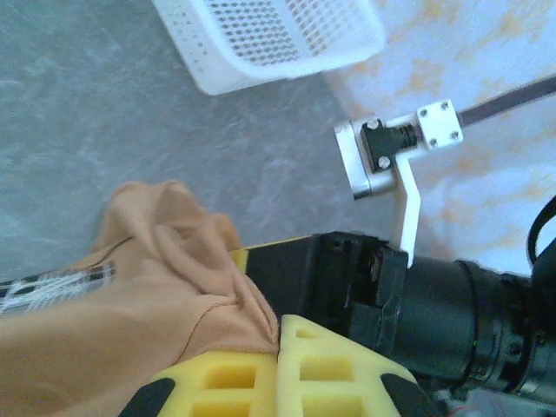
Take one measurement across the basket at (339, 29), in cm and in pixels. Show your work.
Real size ≈ 24.0 cm
Opposite edges: (177, 47), (382, 47)
Apparent size = 382 - 177 = 205 px
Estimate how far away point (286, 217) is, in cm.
39.9
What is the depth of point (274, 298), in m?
0.163
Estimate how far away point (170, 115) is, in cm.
34.8
